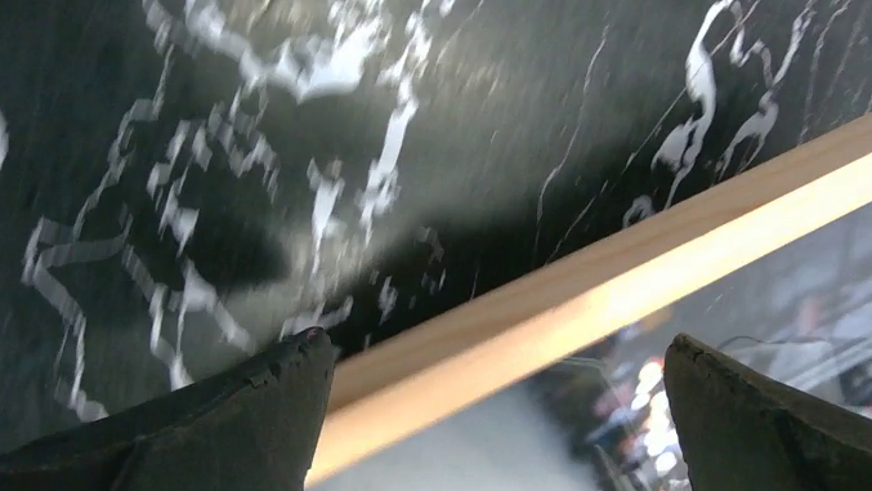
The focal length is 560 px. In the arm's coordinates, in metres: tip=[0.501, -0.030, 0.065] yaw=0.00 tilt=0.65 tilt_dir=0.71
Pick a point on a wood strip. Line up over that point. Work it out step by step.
Wood strip: at (408, 383)
Where the gripper would land: (425, 269)
Error right in the picture ≈ -0.020 m
Error up in the picture ≈ -0.018 m
Picture right, in the arm's axes = (cos(yaw), sin(yaw)) = (cos(0.00), sin(0.00)) = (1.000, 0.000)
Picture up, in the arm's axes = (-sin(yaw), cos(yaw)) = (0.000, 1.000)
Move = error right × picture right + error up × picture up = -0.020 × (1.000, 0.000) + (-0.018) × (0.000, 1.000) = (-0.020, -0.018) m
New position = tip + move = (0.501, -0.030) + (-0.020, -0.018) = (0.481, -0.048) m
Length of the move = √((-0.020)² + (-0.018)²) = 0.027 m
Lined up before moving (within 0.02 m)? 0.027 ≥ 0.02, so no
